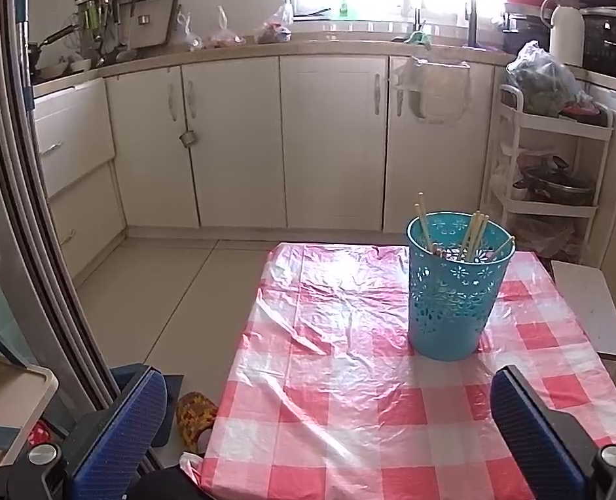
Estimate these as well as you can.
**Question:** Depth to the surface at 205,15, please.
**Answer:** 1.666 m

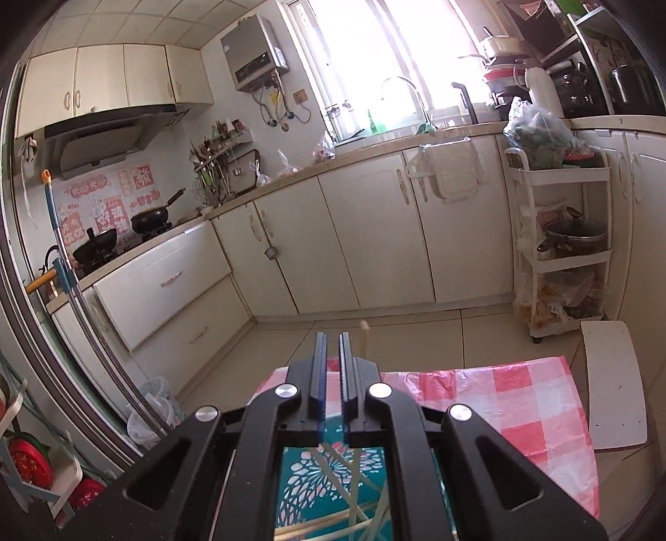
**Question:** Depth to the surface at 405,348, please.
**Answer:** 1.018 m

